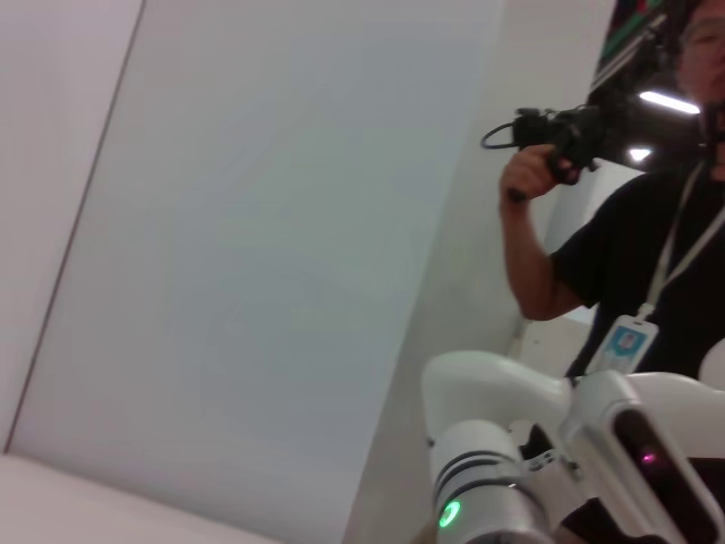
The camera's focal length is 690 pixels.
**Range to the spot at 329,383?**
roughly 30.3 in

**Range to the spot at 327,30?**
roughly 29.8 in

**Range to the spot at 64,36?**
roughly 24.5 in

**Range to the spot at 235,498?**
roughly 30.3 in

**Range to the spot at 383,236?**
roughly 30.2 in

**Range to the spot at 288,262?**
roughly 30.1 in

